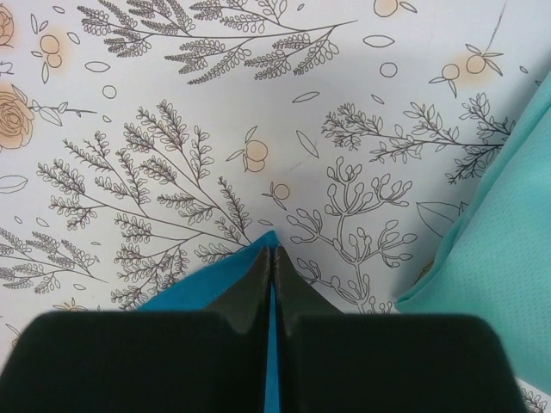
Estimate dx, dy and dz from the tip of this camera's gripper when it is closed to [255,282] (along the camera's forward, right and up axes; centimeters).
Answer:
(-4.9, -0.5, -0.2)

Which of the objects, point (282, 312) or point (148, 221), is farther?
point (148, 221)

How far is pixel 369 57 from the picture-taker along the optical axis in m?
0.129

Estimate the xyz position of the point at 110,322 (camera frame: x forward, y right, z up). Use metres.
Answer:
(0.033, -0.016, -0.011)

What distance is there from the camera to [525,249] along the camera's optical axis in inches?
4.17

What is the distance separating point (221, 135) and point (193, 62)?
32 millimetres

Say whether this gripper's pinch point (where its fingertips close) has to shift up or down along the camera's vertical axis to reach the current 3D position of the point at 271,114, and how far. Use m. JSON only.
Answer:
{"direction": "up", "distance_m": 0.058}

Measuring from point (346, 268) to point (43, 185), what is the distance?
14.8 cm

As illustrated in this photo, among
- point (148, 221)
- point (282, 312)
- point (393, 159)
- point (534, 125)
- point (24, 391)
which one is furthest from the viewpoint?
point (148, 221)

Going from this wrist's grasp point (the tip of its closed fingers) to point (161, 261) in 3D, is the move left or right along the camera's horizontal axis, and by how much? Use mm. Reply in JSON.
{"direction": "left", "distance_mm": 53}

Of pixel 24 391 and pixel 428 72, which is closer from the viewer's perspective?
pixel 24 391

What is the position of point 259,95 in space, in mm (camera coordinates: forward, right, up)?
(138, -7, 47)

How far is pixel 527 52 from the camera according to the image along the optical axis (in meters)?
0.122

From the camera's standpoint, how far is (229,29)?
133 millimetres

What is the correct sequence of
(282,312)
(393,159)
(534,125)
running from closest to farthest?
(282,312), (534,125), (393,159)

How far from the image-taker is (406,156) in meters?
0.136

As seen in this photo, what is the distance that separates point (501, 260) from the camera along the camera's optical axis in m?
0.108

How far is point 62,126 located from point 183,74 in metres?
0.063

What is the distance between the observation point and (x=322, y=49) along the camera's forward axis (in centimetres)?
13.1

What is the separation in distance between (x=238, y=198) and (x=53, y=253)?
101mm

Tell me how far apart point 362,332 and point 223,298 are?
61mm

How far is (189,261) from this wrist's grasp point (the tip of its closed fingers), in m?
0.041

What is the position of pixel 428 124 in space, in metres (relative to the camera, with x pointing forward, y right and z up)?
(0.132, 0.060, 0.034)

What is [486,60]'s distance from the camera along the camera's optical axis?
0.124 metres

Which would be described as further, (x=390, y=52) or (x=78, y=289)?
(x=78, y=289)

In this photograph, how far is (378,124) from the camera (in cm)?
13.5

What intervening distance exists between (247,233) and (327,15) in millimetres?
94
